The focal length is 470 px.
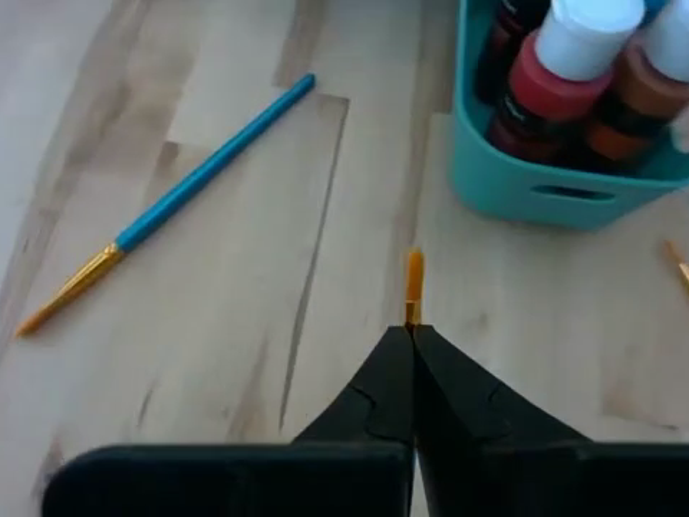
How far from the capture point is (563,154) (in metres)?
0.192

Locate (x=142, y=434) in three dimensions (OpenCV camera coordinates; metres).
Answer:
(-0.080, 0.070, 0.186)

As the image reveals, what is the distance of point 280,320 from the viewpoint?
20.4cm

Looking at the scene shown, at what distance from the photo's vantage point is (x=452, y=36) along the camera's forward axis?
10.51 inches

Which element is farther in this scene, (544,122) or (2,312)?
(2,312)

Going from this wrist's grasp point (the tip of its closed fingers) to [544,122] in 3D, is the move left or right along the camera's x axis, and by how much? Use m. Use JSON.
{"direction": "right", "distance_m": 0.060}

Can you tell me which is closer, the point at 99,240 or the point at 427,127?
the point at 99,240

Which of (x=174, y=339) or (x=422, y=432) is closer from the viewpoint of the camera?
(x=422, y=432)

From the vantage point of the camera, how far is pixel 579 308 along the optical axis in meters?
0.206

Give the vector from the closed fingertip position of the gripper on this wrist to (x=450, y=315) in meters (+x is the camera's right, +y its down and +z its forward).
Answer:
(0.032, 0.005, 0.096)

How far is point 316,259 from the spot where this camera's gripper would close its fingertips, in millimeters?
111

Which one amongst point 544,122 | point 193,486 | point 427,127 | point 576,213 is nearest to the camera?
point 193,486

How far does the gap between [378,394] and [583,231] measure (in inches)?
7.47

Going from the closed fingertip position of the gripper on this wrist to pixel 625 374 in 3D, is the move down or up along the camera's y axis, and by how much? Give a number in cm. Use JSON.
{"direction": "down", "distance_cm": 3.0}

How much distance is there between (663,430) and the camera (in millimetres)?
187

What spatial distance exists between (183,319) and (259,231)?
2.02 inches

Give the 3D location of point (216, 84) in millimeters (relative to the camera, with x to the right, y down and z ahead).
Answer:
(-68, -93, 251)

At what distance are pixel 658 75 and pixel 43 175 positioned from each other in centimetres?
26.6

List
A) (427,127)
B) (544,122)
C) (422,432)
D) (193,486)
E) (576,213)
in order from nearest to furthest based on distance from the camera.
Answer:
(193,486) → (422,432) → (544,122) → (576,213) → (427,127)

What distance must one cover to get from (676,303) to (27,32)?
36.3cm

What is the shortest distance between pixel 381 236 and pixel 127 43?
0.588ft

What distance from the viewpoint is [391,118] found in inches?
9.63

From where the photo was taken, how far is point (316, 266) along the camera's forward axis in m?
0.213

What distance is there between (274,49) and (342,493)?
0.265m

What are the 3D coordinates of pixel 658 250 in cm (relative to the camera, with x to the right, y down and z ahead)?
(15.3, -0.4, 21.7)

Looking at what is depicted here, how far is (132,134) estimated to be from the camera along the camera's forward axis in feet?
0.784

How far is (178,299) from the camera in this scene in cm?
20.7
